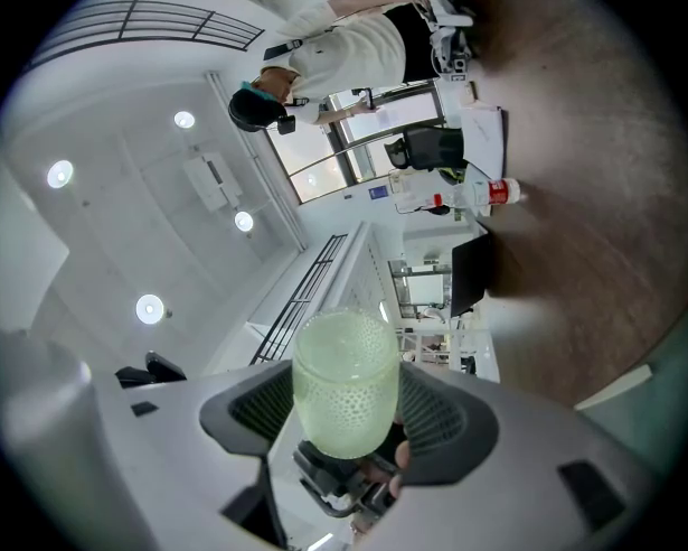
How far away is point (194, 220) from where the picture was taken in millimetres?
3159

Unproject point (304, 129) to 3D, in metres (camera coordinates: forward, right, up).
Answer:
(3.344, -0.964, 3.573)

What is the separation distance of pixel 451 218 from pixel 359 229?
2.23 meters

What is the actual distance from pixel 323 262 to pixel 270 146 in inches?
142.60

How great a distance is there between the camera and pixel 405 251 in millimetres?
4077

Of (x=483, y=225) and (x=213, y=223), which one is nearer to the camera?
(x=483, y=225)

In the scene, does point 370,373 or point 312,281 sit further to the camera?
point 312,281

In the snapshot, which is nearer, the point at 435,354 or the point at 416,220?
the point at 435,354

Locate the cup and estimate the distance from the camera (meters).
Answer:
(345,386), 0.083 meters

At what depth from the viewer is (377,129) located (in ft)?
9.80

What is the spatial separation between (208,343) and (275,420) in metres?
4.77

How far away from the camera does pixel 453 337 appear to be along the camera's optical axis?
1.62 meters

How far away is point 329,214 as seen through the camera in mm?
4474

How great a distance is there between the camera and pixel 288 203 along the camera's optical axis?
4531mm

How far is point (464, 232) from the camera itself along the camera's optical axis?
130.61 inches

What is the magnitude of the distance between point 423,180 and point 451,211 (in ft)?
3.48

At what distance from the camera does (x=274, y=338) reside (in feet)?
9.54

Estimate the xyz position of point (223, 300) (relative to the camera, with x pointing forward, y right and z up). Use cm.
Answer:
(383.7, -314.7, -64.1)
